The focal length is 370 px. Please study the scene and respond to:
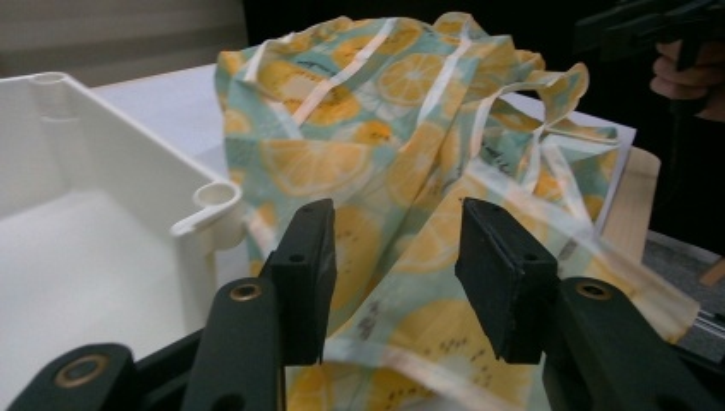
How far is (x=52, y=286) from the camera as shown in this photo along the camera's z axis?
20.6cm

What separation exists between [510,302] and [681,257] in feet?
5.405

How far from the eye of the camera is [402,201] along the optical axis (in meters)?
0.186

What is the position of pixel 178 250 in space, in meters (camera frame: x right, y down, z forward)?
(-0.071, 0.017, 0.142)

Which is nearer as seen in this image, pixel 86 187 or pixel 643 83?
pixel 86 187

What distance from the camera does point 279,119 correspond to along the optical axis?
7.24 inches

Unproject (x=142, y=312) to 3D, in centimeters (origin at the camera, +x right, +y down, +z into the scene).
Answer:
(-11.9, 5.8, 19.9)

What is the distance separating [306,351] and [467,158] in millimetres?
152

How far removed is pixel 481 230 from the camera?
8.6 centimetres

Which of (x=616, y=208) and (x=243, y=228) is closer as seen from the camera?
(x=243, y=228)

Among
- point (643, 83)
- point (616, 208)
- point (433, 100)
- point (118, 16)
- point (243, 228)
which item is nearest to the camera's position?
point (243, 228)

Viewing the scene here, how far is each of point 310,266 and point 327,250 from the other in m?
0.014

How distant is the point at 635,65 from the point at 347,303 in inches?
50.06

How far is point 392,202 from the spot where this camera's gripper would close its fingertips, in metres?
0.068

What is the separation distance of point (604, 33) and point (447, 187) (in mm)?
186

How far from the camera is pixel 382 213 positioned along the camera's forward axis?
0.178m

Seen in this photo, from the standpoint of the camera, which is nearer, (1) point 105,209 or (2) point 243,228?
(2) point 243,228

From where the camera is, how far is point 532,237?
8.1cm

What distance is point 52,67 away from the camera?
1.219 meters

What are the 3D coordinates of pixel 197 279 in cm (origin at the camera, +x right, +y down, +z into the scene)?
(-6.7, 3.0, 15.0)

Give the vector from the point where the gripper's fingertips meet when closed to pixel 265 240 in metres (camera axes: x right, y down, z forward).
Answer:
(-0.051, 0.007, 0.043)

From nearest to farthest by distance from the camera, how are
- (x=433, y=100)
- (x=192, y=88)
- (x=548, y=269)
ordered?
(x=548, y=269), (x=433, y=100), (x=192, y=88)

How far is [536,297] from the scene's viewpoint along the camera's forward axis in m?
0.073

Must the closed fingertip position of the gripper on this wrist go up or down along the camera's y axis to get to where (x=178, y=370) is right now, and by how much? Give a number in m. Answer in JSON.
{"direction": "down", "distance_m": 0.021}

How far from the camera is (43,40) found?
116.9 centimetres

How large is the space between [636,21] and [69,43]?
157.6 cm

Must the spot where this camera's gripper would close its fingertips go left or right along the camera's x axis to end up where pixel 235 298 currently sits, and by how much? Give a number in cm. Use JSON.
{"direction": "left", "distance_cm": 3.2}
